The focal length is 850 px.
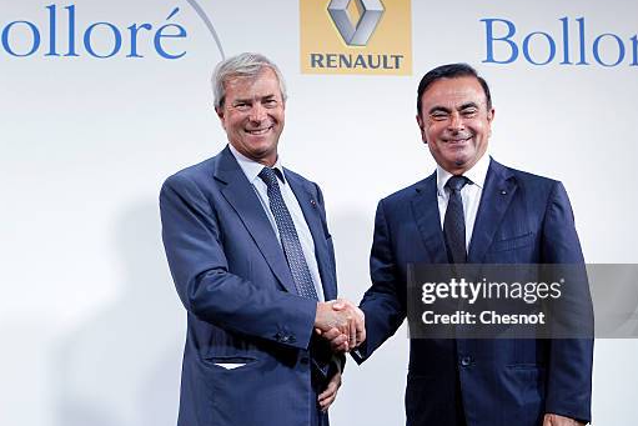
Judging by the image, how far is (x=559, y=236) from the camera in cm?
227

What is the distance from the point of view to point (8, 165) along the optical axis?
9.38 ft

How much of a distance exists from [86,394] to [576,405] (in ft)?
5.22

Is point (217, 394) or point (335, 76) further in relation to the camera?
point (335, 76)

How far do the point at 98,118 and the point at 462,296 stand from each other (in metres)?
1.36

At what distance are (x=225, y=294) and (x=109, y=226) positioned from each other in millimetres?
907

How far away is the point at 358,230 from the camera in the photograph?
2.96 metres

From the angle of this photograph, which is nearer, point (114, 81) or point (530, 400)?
point (530, 400)

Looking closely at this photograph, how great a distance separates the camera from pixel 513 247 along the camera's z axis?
7.62ft

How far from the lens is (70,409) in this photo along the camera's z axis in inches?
112

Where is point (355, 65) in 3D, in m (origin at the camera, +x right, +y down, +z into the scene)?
(0.13, -0.52, 2.98)

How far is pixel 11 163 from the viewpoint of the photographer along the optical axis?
2.86 meters

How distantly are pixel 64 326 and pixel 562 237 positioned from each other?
164 cm

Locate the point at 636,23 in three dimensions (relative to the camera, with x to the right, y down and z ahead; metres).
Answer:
(1.16, -0.69, 3.08)

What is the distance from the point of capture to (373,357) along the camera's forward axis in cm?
296

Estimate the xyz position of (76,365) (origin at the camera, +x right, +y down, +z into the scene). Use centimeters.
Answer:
(-81, 51, 285)

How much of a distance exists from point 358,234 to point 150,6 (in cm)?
106

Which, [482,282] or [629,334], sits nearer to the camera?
[482,282]

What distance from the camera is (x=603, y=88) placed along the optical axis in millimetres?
3057

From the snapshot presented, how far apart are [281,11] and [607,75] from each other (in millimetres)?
1200

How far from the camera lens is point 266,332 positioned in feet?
6.97
